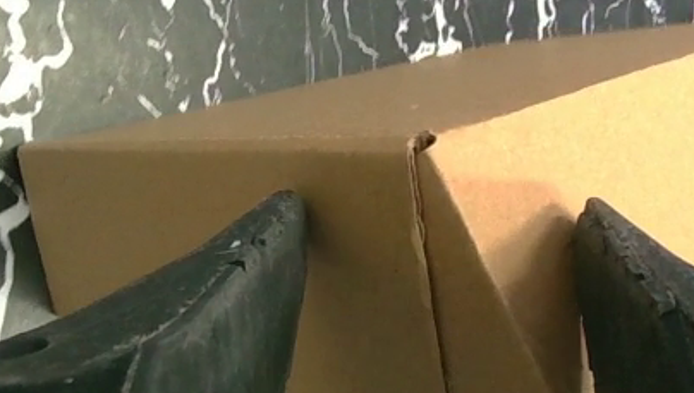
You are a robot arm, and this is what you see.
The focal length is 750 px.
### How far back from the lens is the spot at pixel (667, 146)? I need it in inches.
~7 in

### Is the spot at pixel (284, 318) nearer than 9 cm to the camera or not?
nope

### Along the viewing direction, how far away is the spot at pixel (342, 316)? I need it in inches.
~6 in

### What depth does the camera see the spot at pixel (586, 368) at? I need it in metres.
~0.13 m

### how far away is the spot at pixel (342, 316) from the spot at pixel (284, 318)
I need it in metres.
~0.02 m

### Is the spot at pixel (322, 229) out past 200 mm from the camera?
nope

